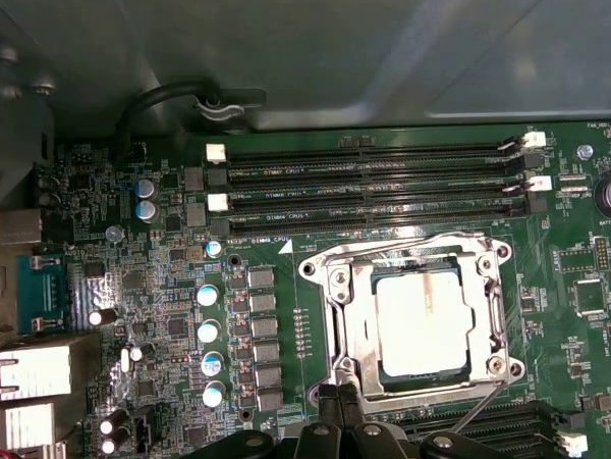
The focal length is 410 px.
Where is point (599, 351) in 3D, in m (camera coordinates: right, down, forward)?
(0.145, 0.060, 0.195)

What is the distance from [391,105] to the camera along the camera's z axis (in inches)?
6.79

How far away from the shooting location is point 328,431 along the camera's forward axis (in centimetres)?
10.8

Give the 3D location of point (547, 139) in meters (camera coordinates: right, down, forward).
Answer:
(0.122, -0.046, 0.202)

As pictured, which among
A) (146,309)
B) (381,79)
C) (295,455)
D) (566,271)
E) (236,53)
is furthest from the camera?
(566,271)

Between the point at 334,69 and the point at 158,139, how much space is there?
8.5 cm

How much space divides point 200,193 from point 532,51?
0.447 ft

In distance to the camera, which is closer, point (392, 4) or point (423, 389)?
point (392, 4)

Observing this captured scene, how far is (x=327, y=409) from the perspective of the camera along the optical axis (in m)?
0.129

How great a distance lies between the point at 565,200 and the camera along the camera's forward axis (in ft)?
0.657

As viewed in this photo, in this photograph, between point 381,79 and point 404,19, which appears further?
point 381,79

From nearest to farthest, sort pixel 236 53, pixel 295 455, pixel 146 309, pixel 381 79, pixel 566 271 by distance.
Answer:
pixel 295 455, pixel 236 53, pixel 381 79, pixel 146 309, pixel 566 271

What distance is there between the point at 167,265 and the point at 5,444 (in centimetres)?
8.1

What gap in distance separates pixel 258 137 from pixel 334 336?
9.5 cm

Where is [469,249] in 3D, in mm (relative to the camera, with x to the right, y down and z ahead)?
(77, 9, 188)

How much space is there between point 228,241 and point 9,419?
9.9cm

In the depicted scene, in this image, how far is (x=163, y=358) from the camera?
17.0 centimetres

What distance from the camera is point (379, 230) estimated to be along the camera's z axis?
18.5 cm

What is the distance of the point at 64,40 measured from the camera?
0.353 ft

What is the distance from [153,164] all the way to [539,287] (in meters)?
0.190

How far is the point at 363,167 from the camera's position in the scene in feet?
0.614

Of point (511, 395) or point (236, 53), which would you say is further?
point (511, 395)

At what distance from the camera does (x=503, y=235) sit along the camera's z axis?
0.636 ft
